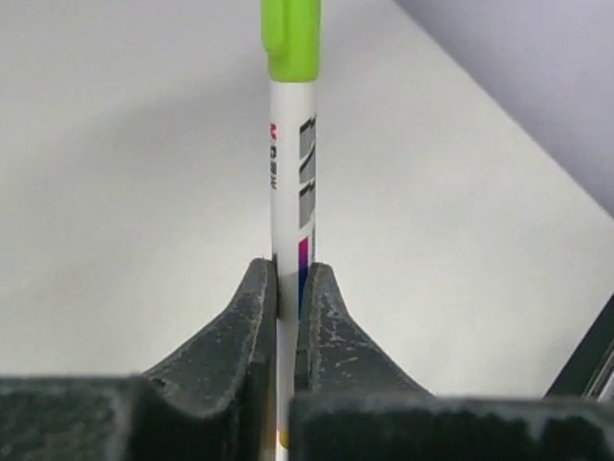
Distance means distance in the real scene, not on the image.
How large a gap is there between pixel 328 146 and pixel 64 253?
0.23 meters

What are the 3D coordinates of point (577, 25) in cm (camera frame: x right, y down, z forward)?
(27.5, -20.8, 60.5)

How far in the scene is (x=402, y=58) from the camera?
2.069ft

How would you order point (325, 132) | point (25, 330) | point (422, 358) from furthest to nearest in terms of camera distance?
point (325, 132) → point (422, 358) → point (25, 330)

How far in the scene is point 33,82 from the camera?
428mm

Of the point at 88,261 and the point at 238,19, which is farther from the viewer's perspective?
the point at 238,19

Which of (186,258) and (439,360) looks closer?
(186,258)

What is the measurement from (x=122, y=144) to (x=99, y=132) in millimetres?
18

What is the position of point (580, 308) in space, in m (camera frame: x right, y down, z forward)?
(0.241, 0.069, 0.535)

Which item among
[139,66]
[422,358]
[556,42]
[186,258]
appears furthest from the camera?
[556,42]

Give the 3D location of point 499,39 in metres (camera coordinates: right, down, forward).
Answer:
(0.214, -0.212, 0.665)

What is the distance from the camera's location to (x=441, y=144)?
579 millimetres

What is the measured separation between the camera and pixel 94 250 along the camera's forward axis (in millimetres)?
380

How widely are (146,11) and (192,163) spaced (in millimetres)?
159

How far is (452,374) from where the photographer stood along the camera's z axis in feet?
1.44

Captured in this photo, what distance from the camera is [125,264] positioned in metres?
0.38

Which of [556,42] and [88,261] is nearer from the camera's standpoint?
[88,261]

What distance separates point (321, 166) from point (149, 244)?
16.2 centimetres

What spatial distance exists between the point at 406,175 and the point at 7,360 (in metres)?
0.34

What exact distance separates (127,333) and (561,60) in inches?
20.37

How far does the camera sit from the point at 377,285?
0.46 metres

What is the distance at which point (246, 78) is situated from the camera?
1.694ft

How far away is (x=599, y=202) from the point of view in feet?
2.19
